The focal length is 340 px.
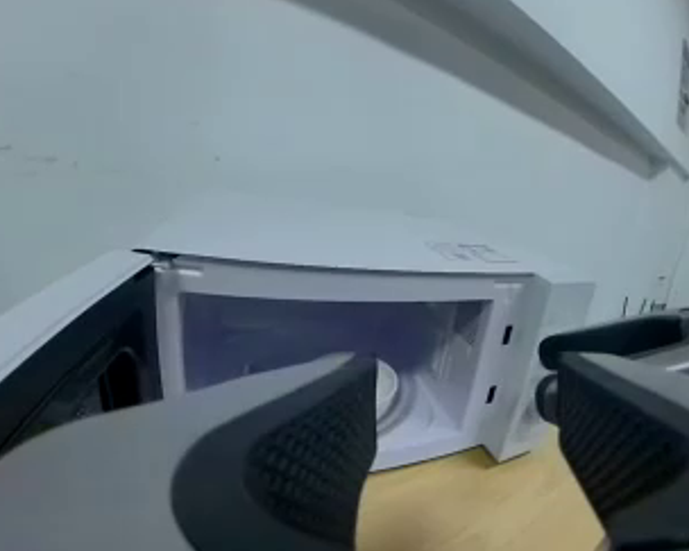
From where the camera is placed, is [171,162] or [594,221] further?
[594,221]

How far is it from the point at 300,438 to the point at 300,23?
0.678 meters

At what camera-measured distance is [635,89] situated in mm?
840

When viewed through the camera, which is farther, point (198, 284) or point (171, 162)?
point (171, 162)

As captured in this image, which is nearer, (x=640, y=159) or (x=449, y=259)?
(x=449, y=259)

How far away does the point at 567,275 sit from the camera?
33.0cm

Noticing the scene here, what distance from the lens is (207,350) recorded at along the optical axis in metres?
0.502

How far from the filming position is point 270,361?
0.515m

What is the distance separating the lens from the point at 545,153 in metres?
0.934

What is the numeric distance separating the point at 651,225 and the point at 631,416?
2.349m

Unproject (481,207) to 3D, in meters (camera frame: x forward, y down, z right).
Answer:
(0.880, -0.180, 0.370)

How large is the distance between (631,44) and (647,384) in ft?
4.740

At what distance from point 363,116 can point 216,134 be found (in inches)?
11.21

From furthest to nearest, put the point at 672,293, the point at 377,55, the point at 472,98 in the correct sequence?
the point at 672,293, the point at 472,98, the point at 377,55

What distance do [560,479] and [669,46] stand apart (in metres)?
1.956

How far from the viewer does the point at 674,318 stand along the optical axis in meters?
0.156

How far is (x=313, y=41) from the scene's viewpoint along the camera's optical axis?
0.570m

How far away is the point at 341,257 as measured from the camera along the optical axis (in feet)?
1.013

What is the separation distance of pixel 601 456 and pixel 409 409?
1.228ft

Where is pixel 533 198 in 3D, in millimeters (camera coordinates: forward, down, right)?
(972, -235, 603)

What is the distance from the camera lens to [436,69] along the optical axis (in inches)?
26.82

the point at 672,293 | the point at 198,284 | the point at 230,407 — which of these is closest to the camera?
the point at 230,407

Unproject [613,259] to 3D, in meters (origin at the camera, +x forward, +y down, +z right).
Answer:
(1.392, -0.014, 1.334)
